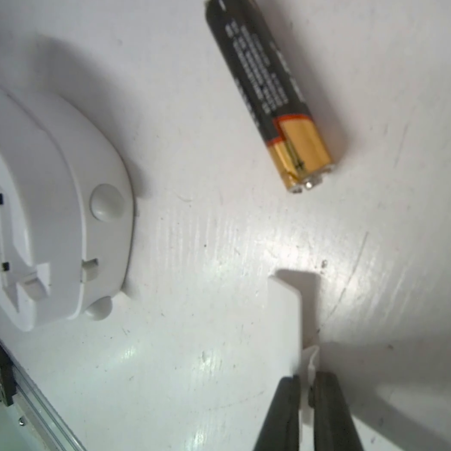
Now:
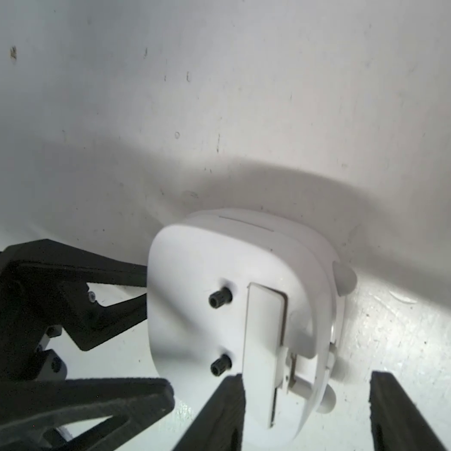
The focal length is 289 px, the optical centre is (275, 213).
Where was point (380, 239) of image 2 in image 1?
[154, 124]
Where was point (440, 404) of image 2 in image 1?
[218, 305]
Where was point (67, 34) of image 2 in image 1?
out of view
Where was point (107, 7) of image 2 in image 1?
out of view
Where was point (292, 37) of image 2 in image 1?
out of view
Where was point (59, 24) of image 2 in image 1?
out of view
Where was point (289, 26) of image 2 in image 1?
out of view
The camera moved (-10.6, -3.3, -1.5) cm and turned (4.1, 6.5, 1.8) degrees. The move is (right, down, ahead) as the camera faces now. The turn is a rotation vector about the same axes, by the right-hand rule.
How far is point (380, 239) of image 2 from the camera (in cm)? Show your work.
Same point in image 1: (154, 124)
Lens distortion: small, but non-square pixels can throw off triangulation
Depth by eye ≈ 12.4 cm
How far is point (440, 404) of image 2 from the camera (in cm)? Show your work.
Same point in image 1: (218, 305)
Lens distortion: small, but non-square pixels can throw off triangulation
Depth by eye ≈ 12.5 cm
